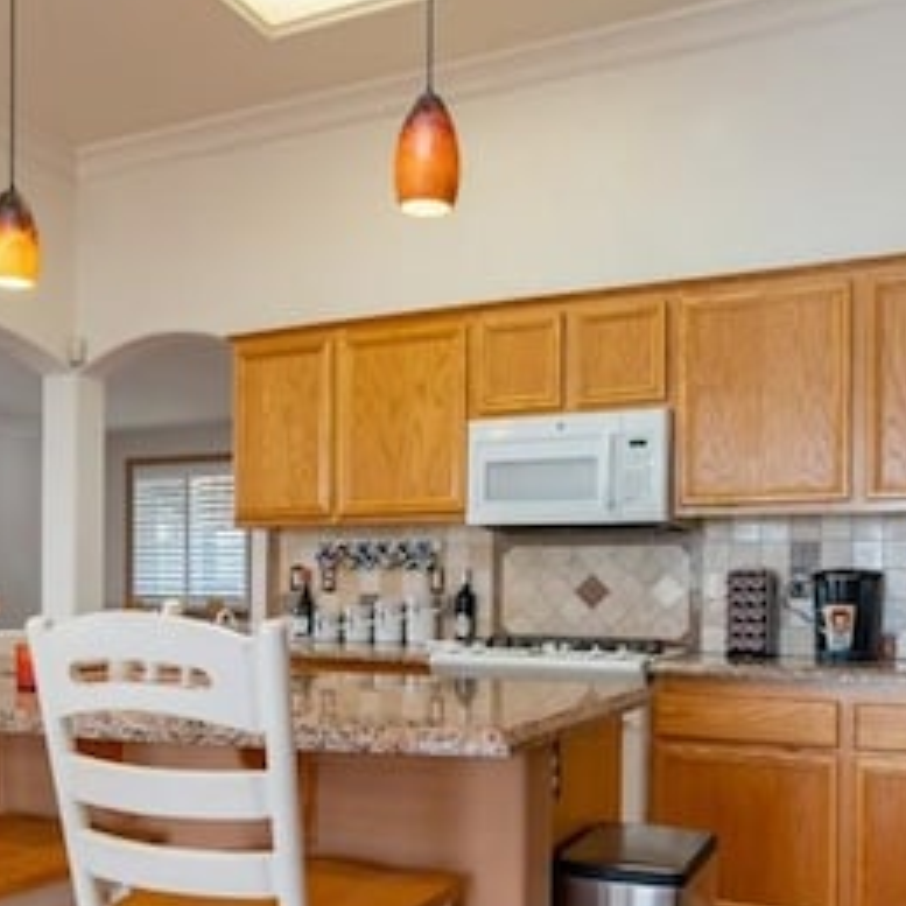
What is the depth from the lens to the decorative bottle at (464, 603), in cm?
454.9
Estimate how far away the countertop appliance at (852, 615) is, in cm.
373.3
